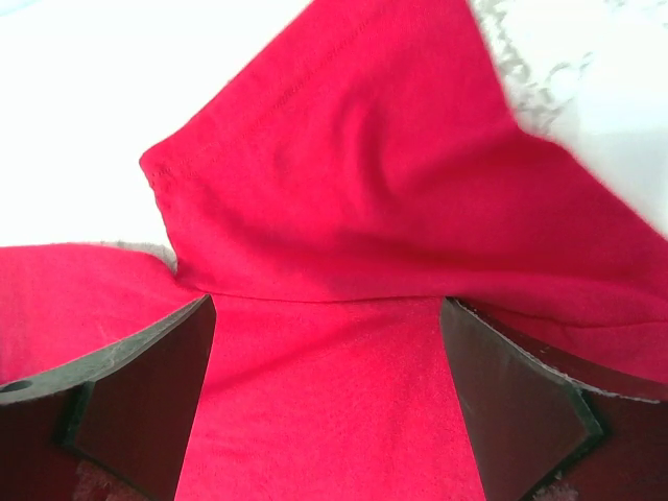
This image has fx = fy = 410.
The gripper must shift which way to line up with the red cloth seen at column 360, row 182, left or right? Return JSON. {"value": "right"}
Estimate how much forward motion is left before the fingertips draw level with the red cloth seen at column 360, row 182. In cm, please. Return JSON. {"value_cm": 4.1}
